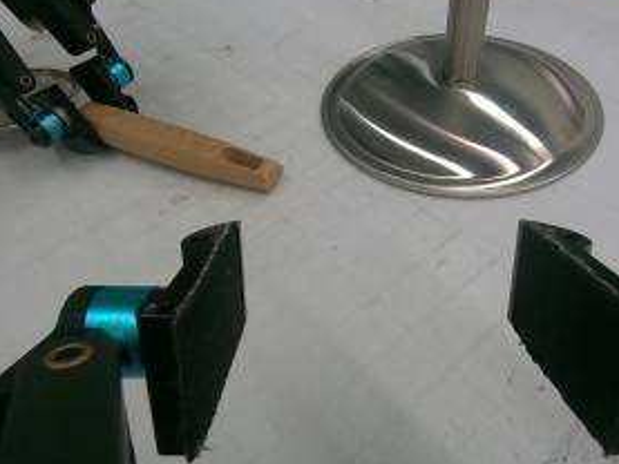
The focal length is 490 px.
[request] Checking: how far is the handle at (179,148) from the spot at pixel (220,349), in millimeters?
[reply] approximately 169 mm
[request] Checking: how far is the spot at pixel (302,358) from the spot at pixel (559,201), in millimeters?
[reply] approximately 130 mm
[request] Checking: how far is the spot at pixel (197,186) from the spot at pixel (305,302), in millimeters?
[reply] approximately 91 mm
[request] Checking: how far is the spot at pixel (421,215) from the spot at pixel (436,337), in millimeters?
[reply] approximately 61 mm
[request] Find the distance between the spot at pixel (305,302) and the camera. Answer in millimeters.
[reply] approximately 189 mm
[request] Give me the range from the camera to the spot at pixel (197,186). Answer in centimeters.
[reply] approximately 24.3 cm
